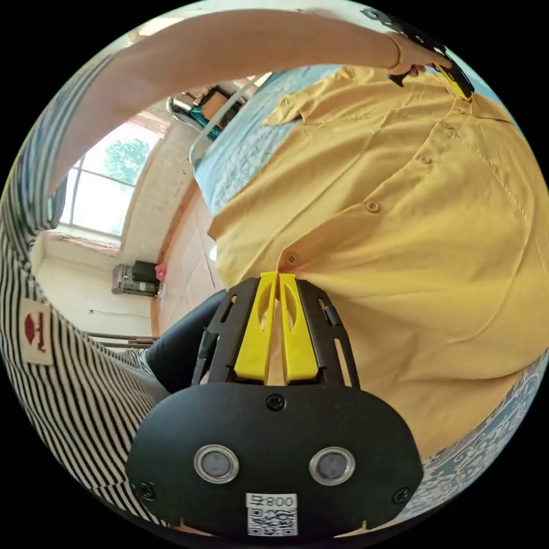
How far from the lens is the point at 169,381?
0.898 feet

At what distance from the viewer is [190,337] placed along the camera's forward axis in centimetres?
27.8

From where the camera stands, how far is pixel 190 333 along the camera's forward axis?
0.279 metres

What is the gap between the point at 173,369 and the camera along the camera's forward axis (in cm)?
27.9

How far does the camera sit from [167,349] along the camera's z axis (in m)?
0.287
